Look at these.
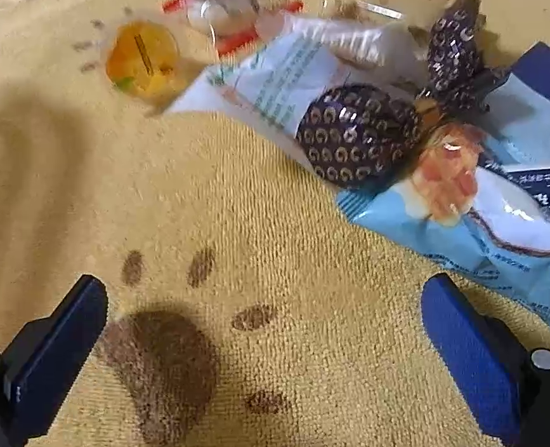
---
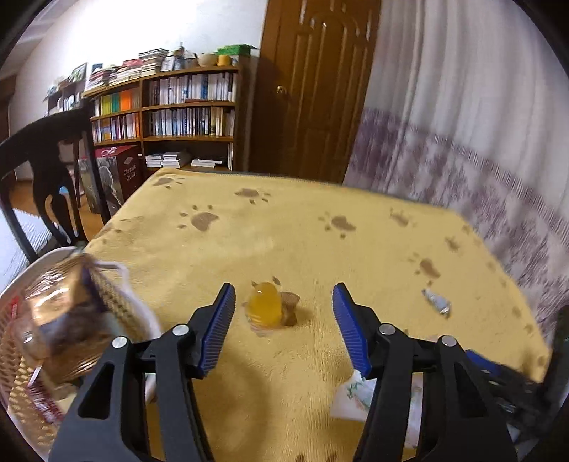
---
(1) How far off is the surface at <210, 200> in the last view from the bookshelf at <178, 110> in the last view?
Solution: approx 57.7 inches
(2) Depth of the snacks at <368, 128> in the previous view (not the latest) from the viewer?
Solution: Roughly 4.2 inches.
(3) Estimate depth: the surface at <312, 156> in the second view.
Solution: Close to 65.5 inches.
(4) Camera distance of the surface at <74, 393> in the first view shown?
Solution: The depth is 4.2 inches.
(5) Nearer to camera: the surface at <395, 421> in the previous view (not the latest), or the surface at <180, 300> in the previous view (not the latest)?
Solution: I'd say the surface at <395, 421> in the previous view (not the latest).
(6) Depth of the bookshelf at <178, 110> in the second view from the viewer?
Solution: Approximately 52.4 inches.
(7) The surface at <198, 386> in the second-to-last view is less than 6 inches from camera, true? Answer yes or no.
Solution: Yes.
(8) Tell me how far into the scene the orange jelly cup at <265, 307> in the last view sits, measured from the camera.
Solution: The orange jelly cup at <265, 307> in the last view sits about 7.4 inches away.
